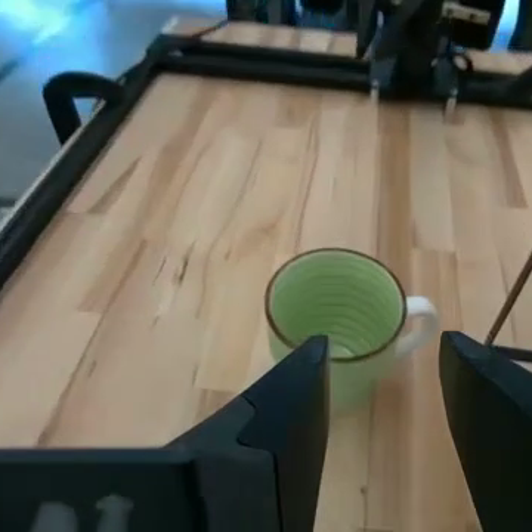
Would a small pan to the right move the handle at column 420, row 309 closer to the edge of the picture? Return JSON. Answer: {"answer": "no"}
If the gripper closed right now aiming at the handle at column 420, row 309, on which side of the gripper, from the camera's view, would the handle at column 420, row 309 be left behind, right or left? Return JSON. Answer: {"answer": "right"}
